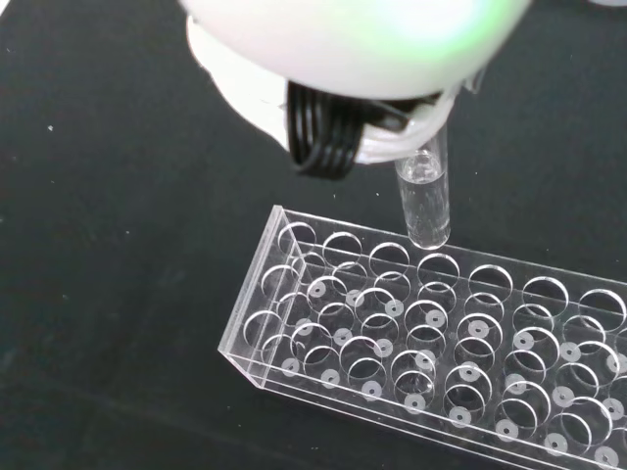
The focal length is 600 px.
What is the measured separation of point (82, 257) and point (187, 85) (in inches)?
5.80

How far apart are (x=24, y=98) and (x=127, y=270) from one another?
0.18 m

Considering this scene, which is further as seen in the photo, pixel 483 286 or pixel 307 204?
pixel 307 204

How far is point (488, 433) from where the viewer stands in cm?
30.7

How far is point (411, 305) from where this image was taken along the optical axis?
1.117 feet

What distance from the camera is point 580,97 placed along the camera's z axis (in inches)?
15.43

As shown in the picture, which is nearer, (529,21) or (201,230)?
(201,230)

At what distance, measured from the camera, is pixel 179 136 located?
1.393 feet

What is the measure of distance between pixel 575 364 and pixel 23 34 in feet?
1.56

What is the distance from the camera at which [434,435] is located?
12.26 inches

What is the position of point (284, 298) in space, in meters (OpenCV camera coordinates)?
(-0.017, 0.034, 0.328)

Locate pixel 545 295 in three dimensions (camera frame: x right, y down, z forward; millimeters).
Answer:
(127, 33, 335)

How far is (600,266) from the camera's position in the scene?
0.34 metres

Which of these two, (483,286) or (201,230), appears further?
(201,230)

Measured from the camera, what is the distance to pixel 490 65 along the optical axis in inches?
16.33

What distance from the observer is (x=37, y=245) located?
0.40m

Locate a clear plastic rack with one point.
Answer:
[431,344]

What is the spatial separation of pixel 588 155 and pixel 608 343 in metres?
0.12
